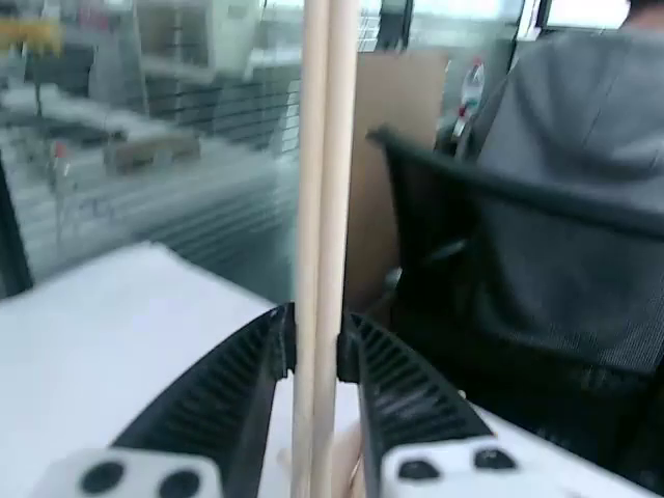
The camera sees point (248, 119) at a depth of 92.0 cm.
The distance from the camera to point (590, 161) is 70.2 cm.
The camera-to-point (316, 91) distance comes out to 10.6 cm.
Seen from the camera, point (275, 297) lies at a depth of 108.8 cm.
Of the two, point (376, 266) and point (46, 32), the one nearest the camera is point (46, 32).
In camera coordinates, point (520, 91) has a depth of 78.6 cm.
